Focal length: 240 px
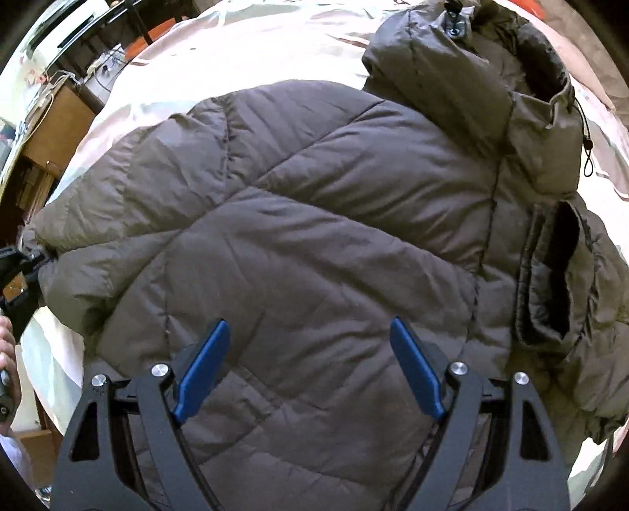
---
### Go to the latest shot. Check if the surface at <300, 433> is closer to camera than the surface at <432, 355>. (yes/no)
no

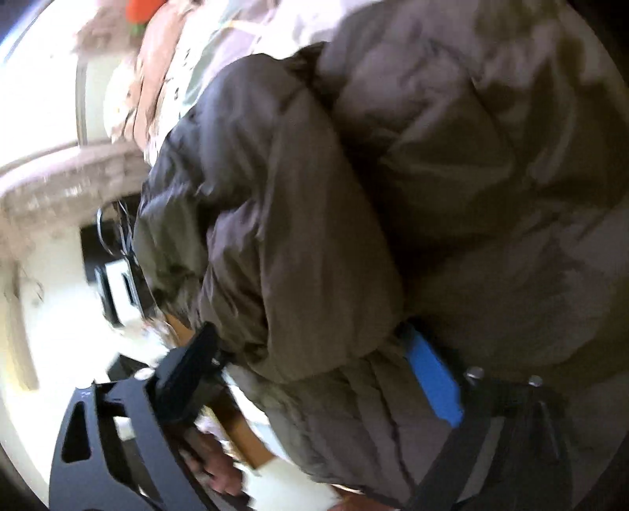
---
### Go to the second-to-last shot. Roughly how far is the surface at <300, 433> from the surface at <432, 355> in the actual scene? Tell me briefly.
Close to 5.1 inches.

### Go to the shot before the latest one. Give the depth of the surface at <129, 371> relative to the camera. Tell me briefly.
About 6.0 inches.

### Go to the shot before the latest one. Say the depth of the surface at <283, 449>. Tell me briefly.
Looks like 5.7 inches.

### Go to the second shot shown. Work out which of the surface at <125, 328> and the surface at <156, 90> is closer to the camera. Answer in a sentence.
Pretty sure it's the surface at <156, 90>.

